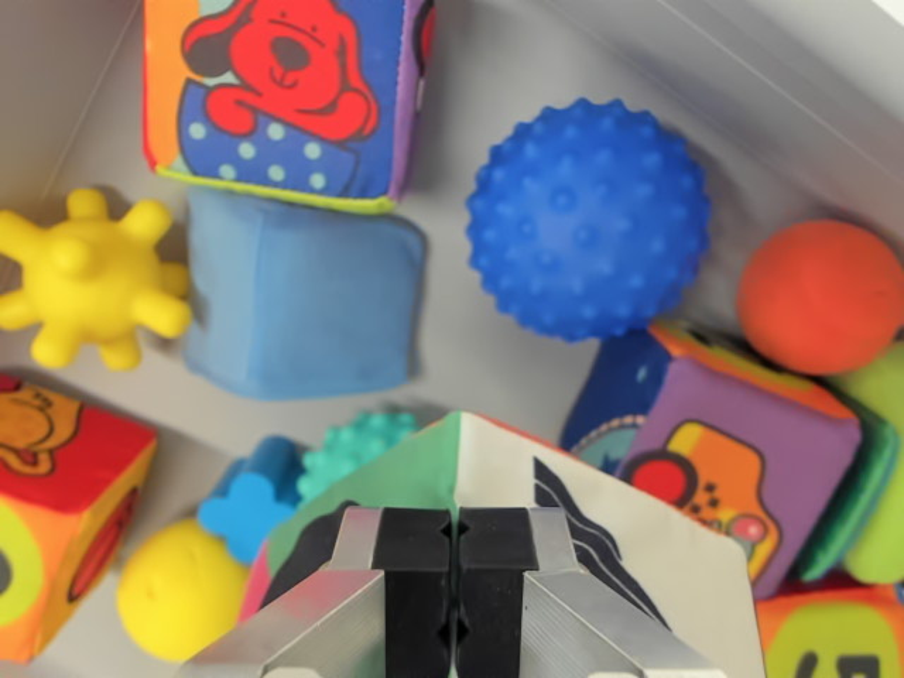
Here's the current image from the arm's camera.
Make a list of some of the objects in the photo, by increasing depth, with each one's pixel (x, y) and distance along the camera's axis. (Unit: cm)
fabric block with dog: [312, 102]; 22.0 cm
blue spiky ball: [591, 219]; 22.2 cm
purple fabric block: [805, 452]; 24.6 cm
yellow knobby toy: [89, 277]; 25.8 cm
red ball: [824, 297]; 25.8 cm
orange fabric block: [858, 632]; 26.9 cm
light blue fabric cube: [290, 301]; 27.0 cm
fabric block with dog: [72, 473]; 28.2 cm
teal bumpy toy: [345, 449]; 29.2 cm
yellow ball: [181, 591]; 29.7 cm
blue knobby toy: [257, 493]; 30.1 cm

